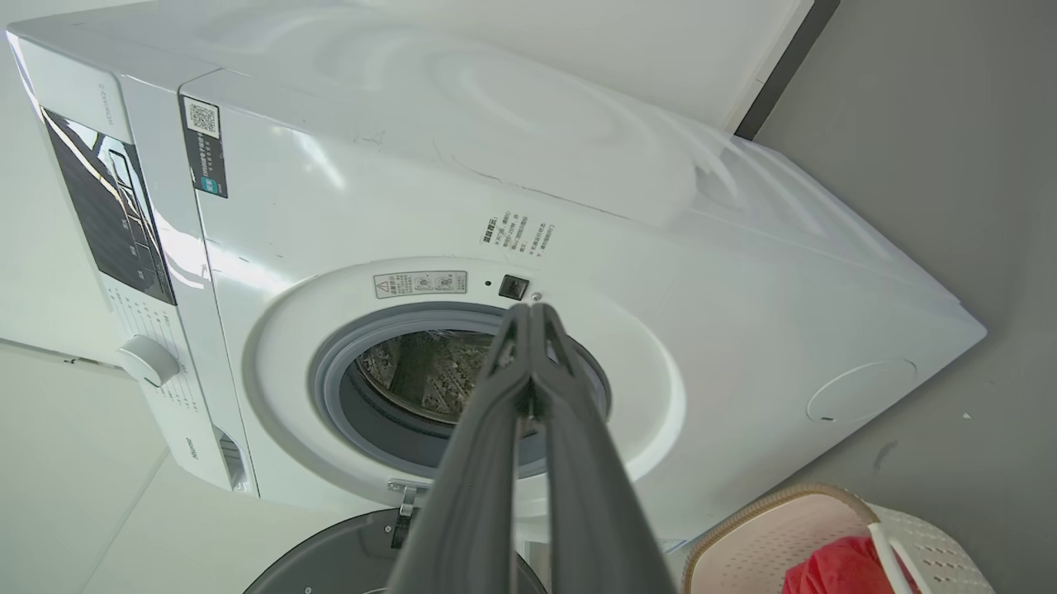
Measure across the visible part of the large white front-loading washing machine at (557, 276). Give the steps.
Real span ~ 81.9 cm
Edges: (85, 241), (960, 306)
Apparent span = sqrt((960 - 85)**2 + (306 - 241)**2) = 877 px
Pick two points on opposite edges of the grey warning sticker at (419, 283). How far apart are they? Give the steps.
Real span ~ 8.0 cm
Edges: (375, 286), (466, 280)
Apparent span = sqrt((466 - 375)**2 + (286 - 280)**2) = 91 px
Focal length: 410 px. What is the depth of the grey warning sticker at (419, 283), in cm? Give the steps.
Distance from the camera = focal length * real span / apparent span = 410 * 8.0 / 91 = 36.0 cm
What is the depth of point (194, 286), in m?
0.34
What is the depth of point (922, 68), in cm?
52.3
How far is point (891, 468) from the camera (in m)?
0.46
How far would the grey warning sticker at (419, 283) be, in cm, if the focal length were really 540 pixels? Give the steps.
Distance from the camera = focal length * real span / apparent span = 540 * 8.0 / 91 = 47.5 cm
